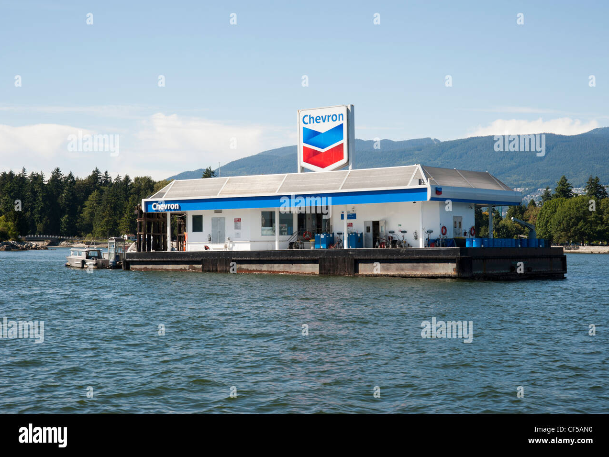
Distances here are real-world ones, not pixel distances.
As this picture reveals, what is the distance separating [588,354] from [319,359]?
7.51m

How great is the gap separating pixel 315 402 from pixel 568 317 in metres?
15.3

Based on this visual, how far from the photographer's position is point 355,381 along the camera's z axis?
13068mm

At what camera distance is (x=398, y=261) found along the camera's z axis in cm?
3599

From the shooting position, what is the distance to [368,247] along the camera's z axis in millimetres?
40991

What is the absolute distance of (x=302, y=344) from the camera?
17172 millimetres

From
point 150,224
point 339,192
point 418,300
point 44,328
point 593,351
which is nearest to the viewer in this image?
point 593,351

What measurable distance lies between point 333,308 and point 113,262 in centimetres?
3294

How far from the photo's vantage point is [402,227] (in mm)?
39018

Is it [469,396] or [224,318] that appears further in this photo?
[224,318]

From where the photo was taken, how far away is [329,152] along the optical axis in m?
44.2

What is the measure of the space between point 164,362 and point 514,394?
8.52 m

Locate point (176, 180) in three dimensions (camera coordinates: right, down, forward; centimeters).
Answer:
(-1055, -394, 4830)

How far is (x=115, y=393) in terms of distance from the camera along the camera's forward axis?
1232 cm

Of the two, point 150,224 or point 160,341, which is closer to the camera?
point 160,341

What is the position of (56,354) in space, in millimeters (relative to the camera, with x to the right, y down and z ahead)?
(-6812, 3471, 16139)

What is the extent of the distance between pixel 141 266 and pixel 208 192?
8.23 metres

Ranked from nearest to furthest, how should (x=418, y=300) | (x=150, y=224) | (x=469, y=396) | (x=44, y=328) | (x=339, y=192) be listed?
(x=469, y=396) < (x=44, y=328) < (x=418, y=300) < (x=339, y=192) < (x=150, y=224)

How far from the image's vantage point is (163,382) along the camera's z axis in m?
13.1

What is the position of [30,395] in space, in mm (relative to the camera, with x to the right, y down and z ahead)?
(-5663, 3455, 12152)

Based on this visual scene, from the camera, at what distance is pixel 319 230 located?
44.9m
